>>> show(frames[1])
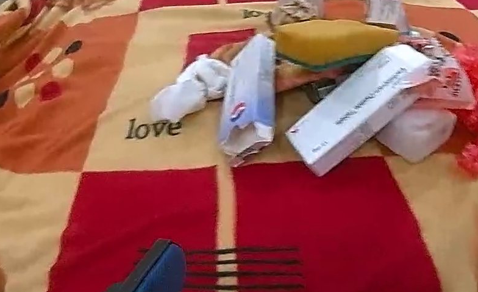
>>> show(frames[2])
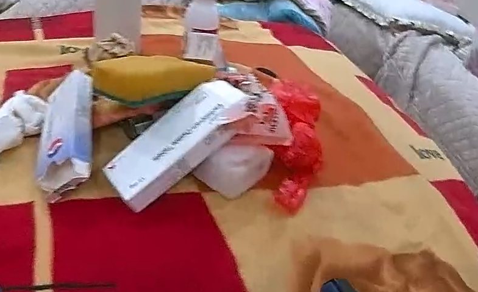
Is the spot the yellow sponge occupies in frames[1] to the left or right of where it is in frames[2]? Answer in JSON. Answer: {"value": "right"}
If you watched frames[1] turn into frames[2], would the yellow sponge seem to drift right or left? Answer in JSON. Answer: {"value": "left"}
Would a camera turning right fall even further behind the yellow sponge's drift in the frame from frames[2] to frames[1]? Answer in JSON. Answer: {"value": "no"}
